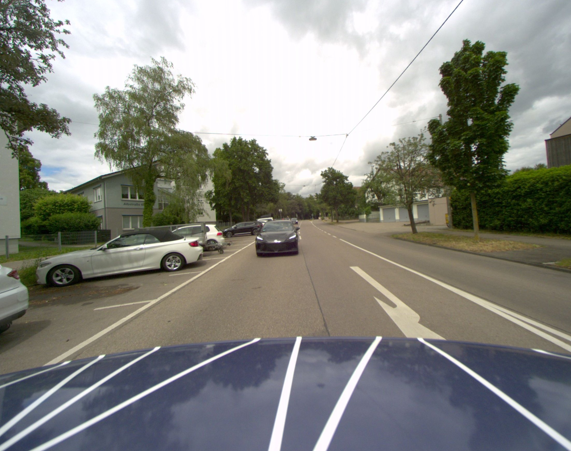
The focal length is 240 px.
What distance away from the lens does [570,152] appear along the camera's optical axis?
1546cm

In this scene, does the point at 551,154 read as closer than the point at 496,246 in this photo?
No

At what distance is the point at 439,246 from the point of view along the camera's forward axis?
1041 centimetres

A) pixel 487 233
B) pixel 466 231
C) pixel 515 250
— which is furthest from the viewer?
pixel 466 231

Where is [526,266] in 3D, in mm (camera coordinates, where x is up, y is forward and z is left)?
(-1149, 6202, -6772)

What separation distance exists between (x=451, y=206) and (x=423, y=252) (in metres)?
8.58

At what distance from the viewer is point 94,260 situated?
7241 mm

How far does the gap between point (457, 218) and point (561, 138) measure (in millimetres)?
10165

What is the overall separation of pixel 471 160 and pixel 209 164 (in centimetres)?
2246

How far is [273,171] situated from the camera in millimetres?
37660

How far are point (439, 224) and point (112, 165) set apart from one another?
32.8 m

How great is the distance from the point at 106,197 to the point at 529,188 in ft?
112

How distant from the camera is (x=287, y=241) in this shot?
9638 millimetres

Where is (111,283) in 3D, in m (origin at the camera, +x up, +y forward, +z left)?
(-1.75, 7.59, 5.23)

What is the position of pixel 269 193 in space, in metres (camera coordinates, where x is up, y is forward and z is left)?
(4.97, 36.76, 2.30)

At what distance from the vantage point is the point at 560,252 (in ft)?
24.1

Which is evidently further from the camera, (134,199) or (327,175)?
(327,175)

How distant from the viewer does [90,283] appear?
25.2 feet

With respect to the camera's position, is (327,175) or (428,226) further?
(327,175)

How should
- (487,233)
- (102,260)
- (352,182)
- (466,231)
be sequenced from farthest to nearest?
(352,182)
(466,231)
(487,233)
(102,260)

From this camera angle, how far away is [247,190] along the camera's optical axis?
36.7 m

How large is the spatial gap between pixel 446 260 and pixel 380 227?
1788 centimetres

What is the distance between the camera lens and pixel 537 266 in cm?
609
